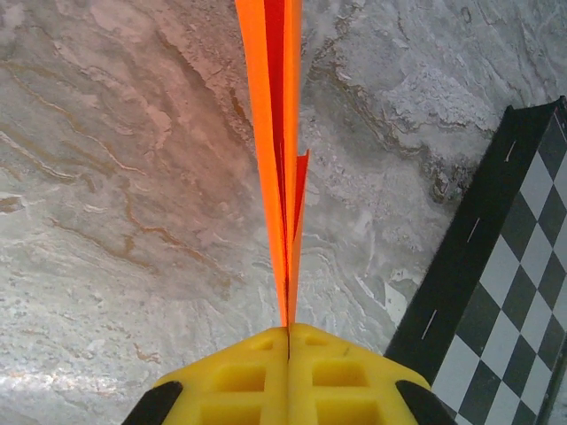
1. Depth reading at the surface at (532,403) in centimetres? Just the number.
28.5
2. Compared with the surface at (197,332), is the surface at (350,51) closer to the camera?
No
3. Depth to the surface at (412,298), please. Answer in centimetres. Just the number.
25.9
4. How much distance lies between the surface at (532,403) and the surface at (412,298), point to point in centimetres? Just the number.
14.6
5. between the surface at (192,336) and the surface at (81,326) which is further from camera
surface at (192,336)
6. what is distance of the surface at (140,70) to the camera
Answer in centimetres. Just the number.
15.1
